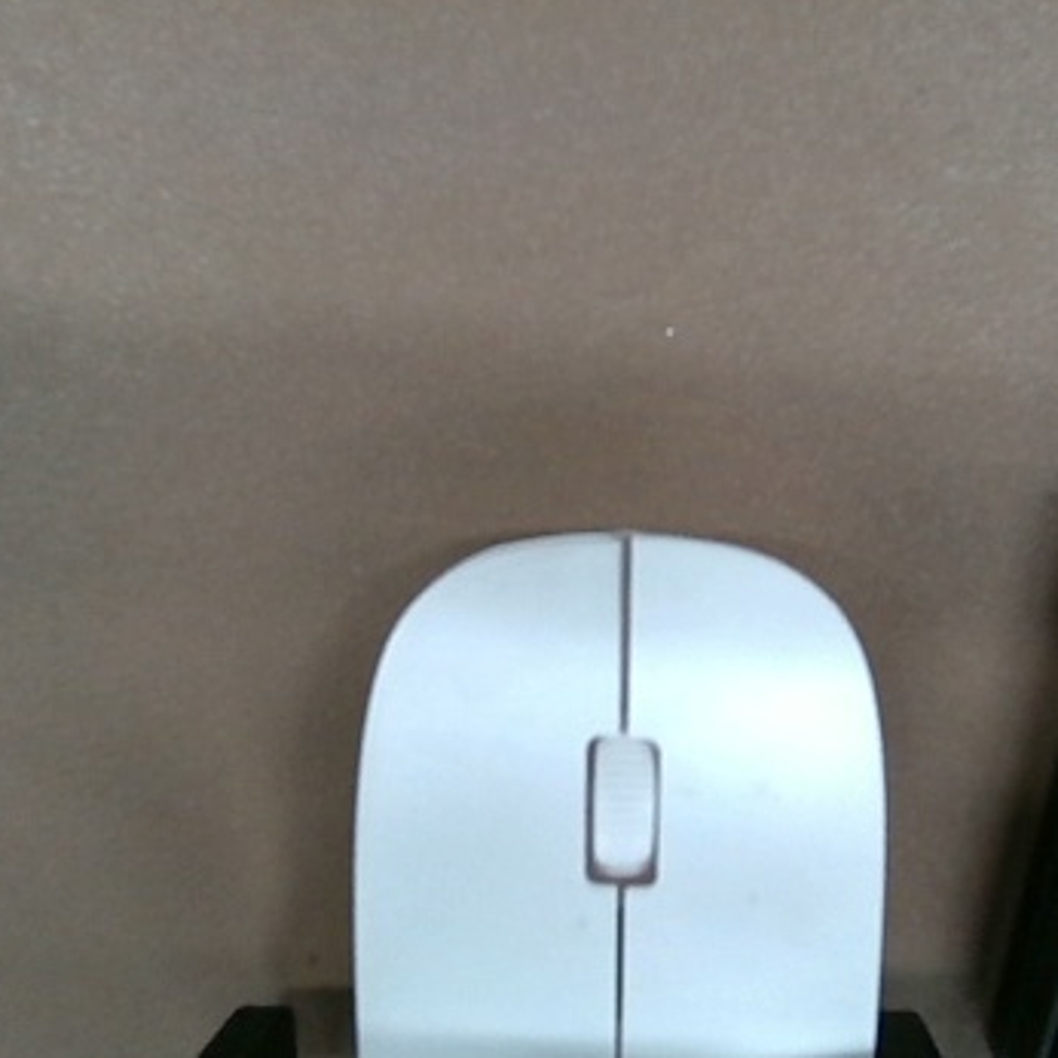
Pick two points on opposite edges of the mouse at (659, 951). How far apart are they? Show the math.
True size ≈ 5.5 cm
Endpoints: (355, 944), (878, 957)
Size in pixels = √((878 − 355)² + (957 − 944)²) = 523 px
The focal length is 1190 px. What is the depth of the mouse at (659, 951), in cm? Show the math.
Distance from the camera = focal length × true size ÷ size in pixels = 1190 × 5.5 ÷ 523 = 12.5 cm
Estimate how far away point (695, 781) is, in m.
0.120
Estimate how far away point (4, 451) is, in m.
0.130
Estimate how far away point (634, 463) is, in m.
0.133
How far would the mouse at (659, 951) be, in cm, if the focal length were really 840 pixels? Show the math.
Distance from the camera = focal length × true size ÷ size in pixels = 840 × 5.5 ÷ 523 = 8.8 cm
